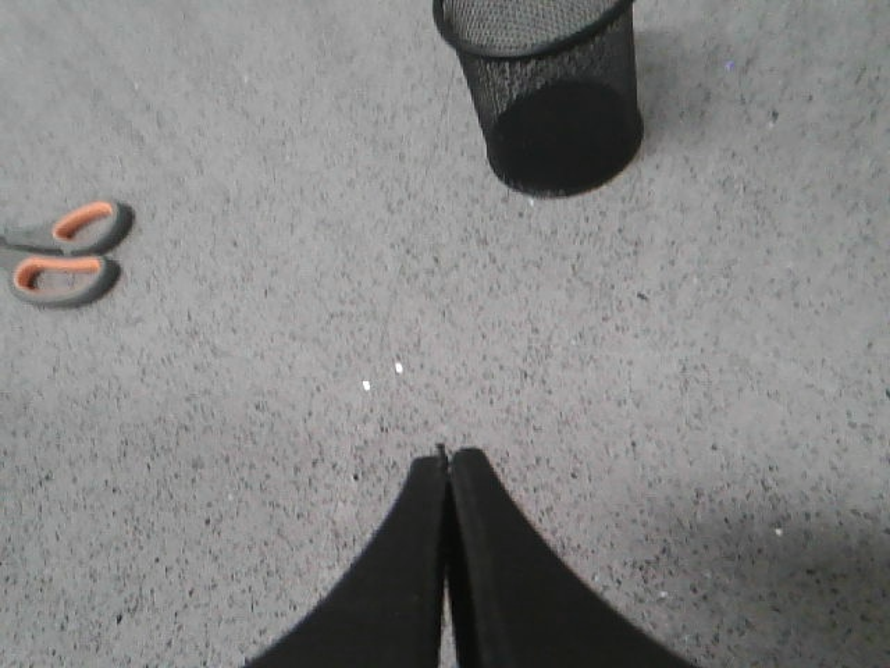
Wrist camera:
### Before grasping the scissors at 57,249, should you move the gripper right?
no

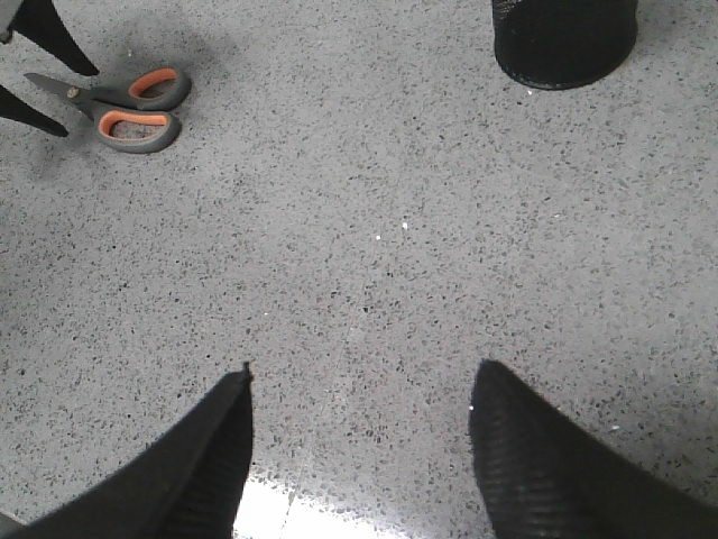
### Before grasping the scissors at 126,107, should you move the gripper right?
no

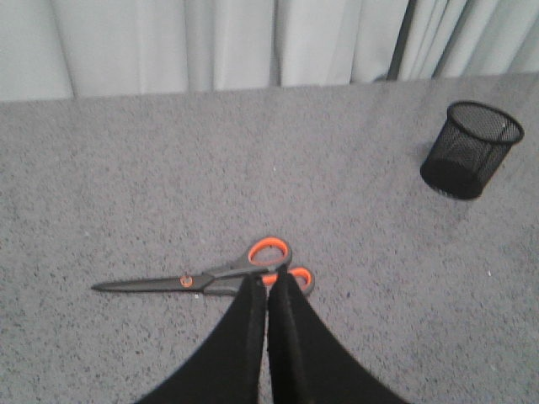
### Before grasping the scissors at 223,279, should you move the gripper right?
no

